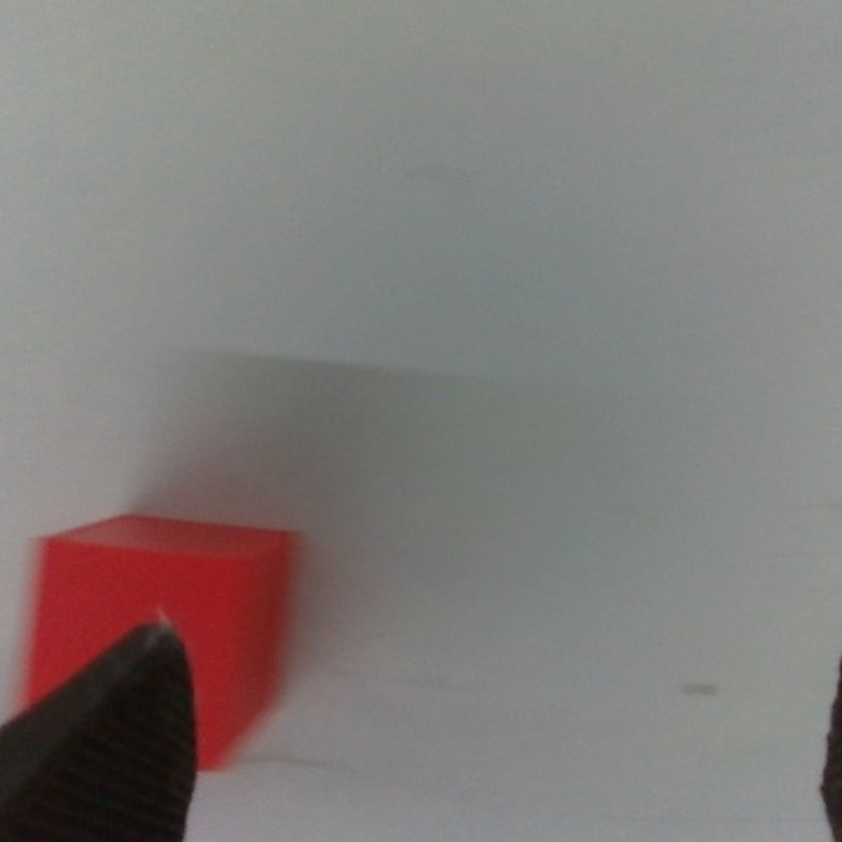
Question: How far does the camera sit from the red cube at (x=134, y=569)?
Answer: Roughly 0.221 m.

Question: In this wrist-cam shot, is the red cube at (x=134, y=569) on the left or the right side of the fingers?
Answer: Left.

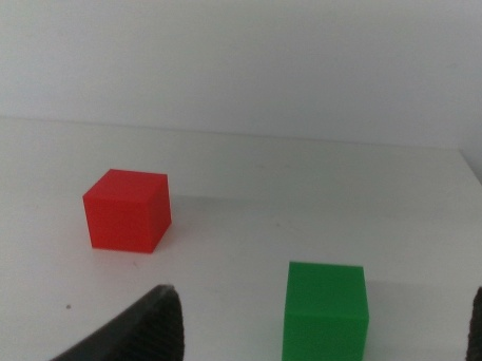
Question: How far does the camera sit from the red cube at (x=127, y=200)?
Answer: Roughly 0.377 m.

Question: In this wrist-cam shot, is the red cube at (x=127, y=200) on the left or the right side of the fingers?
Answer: Left.

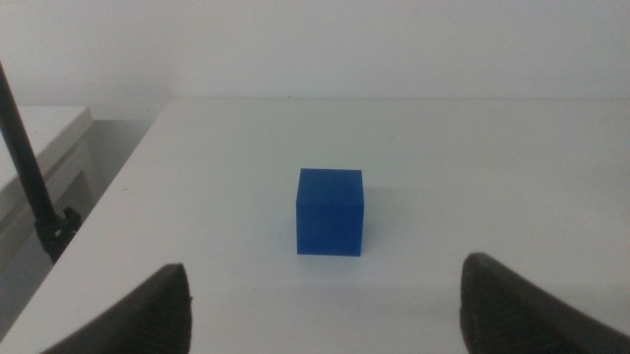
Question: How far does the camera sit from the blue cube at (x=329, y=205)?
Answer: Roughly 0.324 m.

